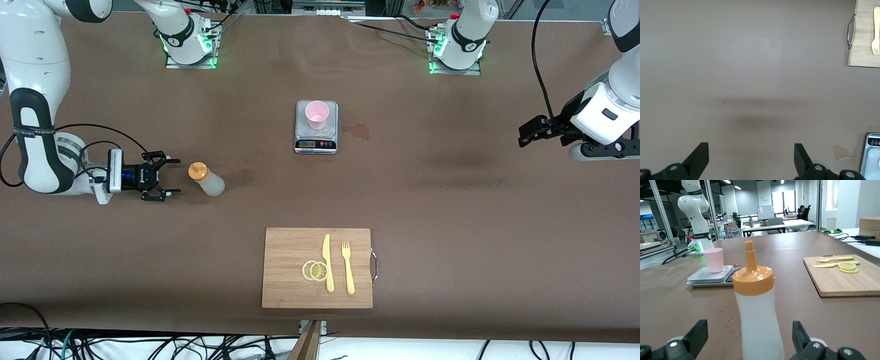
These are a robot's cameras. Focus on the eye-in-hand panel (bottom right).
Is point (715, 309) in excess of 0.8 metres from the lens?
nope
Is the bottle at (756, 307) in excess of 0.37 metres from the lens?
nope
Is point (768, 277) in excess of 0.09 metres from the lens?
yep
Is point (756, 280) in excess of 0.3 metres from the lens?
nope
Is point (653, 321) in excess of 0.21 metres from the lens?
yep
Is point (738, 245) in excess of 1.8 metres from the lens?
nope
